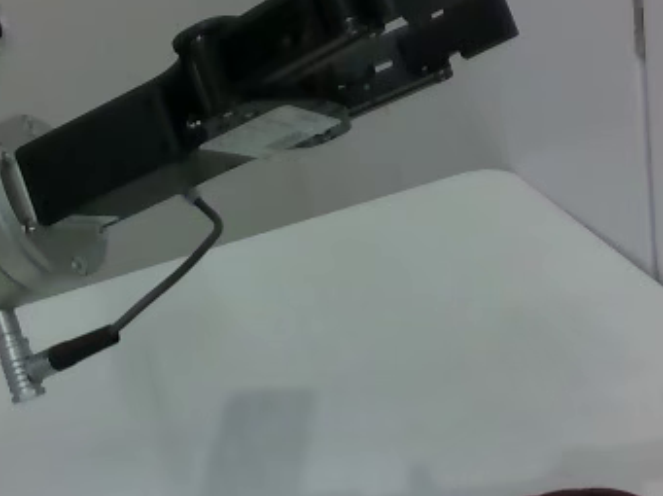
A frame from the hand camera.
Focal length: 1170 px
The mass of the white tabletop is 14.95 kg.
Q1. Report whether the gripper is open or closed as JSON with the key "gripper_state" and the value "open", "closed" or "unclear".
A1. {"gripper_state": "unclear"}

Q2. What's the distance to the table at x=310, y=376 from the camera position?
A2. ~592mm.

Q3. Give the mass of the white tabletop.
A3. 14.95 kg

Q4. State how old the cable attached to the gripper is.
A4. I can't tell the cable's age from a photo.

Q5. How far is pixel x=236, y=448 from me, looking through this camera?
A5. ~549mm.

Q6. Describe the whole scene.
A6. A black gripper on a silver mount reaches in from the left above a mostly bare white surface, with a cable running to a metal connector. Pale walls stand behind and to the right. Part of a dark reddish, curved object shows at the bottom right edge.

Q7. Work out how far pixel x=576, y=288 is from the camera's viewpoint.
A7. ~621mm.

